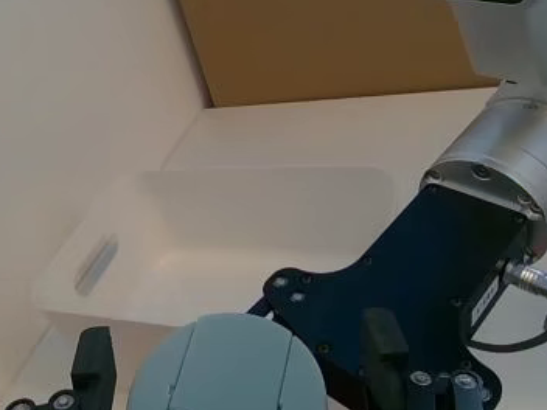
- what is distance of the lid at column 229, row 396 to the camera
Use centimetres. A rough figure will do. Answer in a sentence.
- Looking through the camera, the lid at column 229, row 396 is about 16 cm away.
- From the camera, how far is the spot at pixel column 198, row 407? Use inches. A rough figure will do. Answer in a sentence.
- In this image, the depth of the spot at pixel column 198, row 407 is roughly 6 in.
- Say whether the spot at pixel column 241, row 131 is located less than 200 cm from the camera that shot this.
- Yes
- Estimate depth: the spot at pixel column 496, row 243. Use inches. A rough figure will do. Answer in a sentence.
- The spot at pixel column 496, row 243 has a depth from the camera of 10 in.
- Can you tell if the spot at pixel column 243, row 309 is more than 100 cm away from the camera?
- No
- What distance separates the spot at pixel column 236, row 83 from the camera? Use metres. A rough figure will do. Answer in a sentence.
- The estimated depth of the spot at pixel column 236, row 83 from the camera is 0.94 m.
